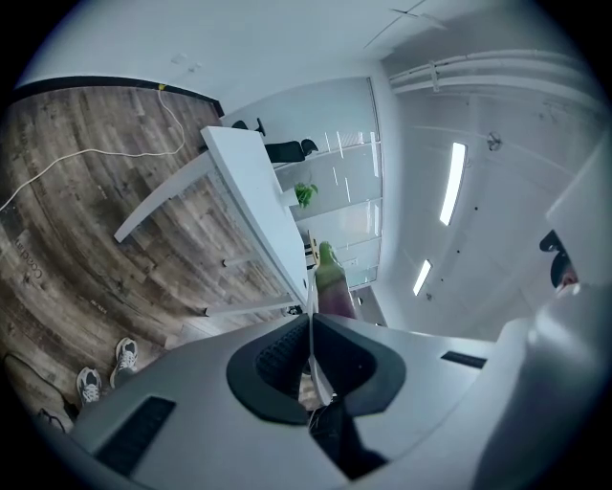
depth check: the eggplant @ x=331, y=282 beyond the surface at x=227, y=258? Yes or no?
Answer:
no
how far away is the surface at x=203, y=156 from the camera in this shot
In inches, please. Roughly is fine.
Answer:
The surface at x=203, y=156 sits about 11 in away.
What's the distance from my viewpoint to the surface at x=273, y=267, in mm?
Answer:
556 mm or so.
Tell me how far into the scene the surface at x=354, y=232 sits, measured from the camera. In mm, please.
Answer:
Close to 3223 mm.
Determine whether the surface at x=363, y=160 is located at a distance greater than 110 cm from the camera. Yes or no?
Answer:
yes
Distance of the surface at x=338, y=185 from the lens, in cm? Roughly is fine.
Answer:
Somewhere near 250 cm.
